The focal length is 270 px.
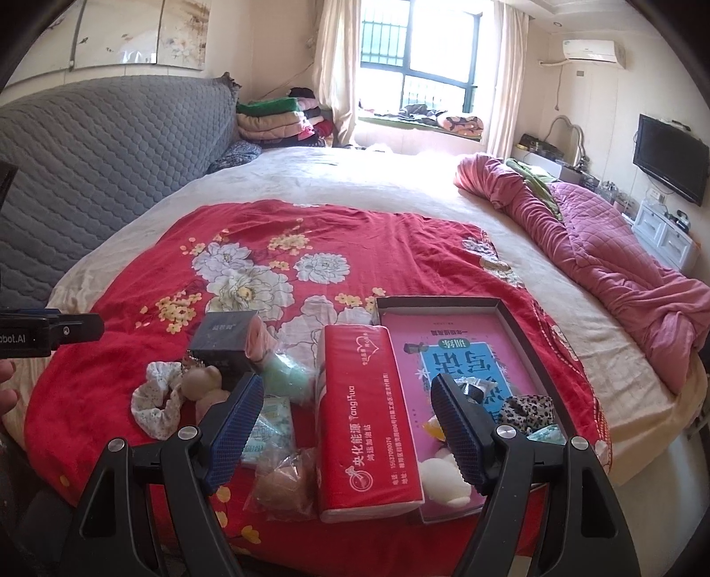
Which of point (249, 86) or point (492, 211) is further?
point (249, 86)

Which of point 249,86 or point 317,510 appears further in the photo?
point 249,86

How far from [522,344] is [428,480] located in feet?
0.879

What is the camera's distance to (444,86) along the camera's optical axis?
2.577 metres

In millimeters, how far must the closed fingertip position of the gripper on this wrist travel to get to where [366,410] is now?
89

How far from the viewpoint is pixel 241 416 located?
0.090 metres

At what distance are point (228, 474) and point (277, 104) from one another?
2.071m

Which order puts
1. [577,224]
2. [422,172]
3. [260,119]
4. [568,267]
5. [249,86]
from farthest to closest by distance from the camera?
[249,86]
[260,119]
[422,172]
[577,224]
[568,267]

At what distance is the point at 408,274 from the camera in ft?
1.644

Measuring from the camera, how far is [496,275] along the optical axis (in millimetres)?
537

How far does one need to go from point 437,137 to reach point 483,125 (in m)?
0.607

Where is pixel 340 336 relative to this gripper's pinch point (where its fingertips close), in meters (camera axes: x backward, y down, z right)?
(-0.133, -0.005, -0.011)

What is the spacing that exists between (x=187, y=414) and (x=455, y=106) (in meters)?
4.053

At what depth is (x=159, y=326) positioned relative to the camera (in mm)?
353

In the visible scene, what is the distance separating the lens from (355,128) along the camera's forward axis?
223.6 cm

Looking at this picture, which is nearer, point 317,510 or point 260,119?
point 317,510

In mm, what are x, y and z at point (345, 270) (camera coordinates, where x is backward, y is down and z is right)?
(-505, -61, -7)

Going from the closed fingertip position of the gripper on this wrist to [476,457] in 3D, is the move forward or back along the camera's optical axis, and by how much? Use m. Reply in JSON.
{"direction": "back", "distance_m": 0.064}

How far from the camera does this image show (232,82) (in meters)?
1.315

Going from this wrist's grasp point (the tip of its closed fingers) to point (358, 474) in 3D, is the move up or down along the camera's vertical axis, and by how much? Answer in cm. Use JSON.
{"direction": "down", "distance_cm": 8.0}

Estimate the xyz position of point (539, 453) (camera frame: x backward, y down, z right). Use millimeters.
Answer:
(-61, 46, 59)

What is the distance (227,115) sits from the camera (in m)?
1.282

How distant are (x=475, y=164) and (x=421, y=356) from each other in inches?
39.01

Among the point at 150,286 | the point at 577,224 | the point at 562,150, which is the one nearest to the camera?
the point at 150,286

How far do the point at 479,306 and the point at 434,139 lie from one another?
9.165ft

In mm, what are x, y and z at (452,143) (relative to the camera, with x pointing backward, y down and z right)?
(-2467, -1754, 1117)

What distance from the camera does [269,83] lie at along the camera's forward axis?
6.506 ft
